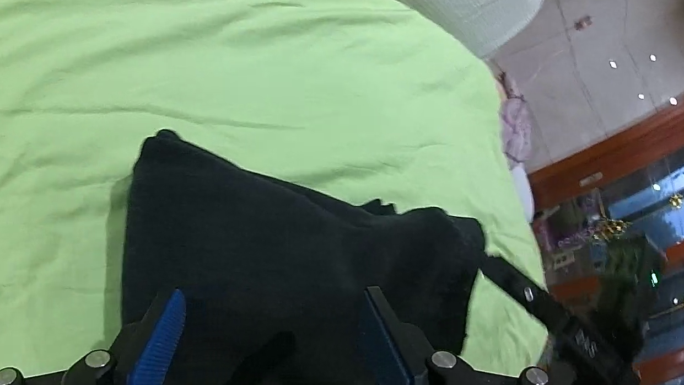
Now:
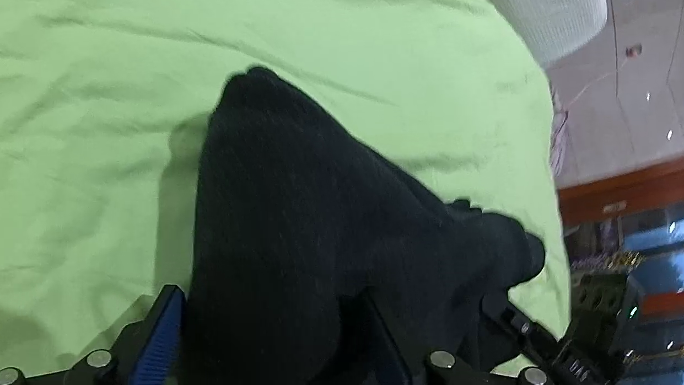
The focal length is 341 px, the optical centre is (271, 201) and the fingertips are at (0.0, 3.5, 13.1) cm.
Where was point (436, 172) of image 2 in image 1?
[347, 181]
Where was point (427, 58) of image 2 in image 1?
[333, 80]
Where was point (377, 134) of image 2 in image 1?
[284, 157]
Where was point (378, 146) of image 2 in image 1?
[280, 168]
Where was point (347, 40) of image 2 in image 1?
[246, 83]
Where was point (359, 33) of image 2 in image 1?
[258, 74]
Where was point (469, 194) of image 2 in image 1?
[392, 195]
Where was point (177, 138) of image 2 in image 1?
[107, 187]
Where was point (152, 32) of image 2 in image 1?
[80, 110]
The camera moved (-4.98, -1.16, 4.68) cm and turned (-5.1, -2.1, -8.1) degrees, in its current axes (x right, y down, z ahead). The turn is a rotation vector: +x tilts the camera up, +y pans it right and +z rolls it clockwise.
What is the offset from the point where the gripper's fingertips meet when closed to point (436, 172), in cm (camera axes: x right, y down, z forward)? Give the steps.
Match in image 1: (347, 181)
Lens distortion: too large to triangulate
Depth by eye ≈ 25.4 cm
Right of the camera ≈ 13.5 cm
Down from the camera ≈ -2.3 cm
From the fingertips = (right, down, depth) - fingertips = (13.5, -2.3, 25.4) - (0.0, 3.5, 13.1) = (13.5, -5.8, 12.3) cm
Would closing now pinch that exact spot? no
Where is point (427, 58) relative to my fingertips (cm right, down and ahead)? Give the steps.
Match in image 1: (333, 80)
Lens distortion: too large to triangulate
Depth by eye ≈ 27.6 cm
Right of the camera ≈ 14.8 cm
Down from the camera ≈ -13.5 cm
From the fingertips = (right, down, depth) - fingertips = (14.8, -13.5, 27.6) - (0.0, 3.5, 13.1) = (14.8, -17.0, 14.5) cm
Would closing now pinch that exact spot? no
